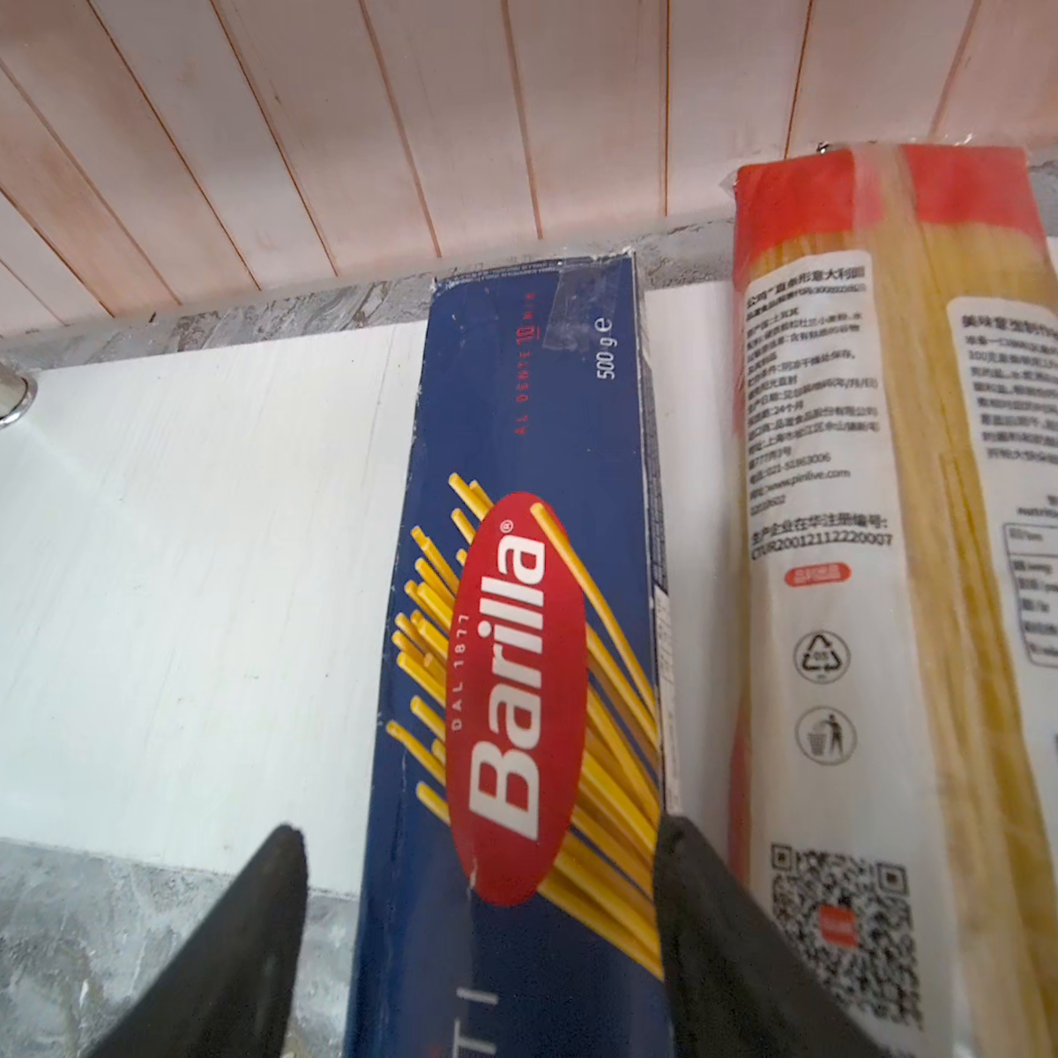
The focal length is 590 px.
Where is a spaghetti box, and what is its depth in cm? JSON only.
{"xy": [525, 413], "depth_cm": 16.6}
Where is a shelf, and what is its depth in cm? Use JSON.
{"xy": [123, 549], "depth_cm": 23.7}
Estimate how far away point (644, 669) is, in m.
0.131
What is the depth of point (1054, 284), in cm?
15.9
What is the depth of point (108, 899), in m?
0.241
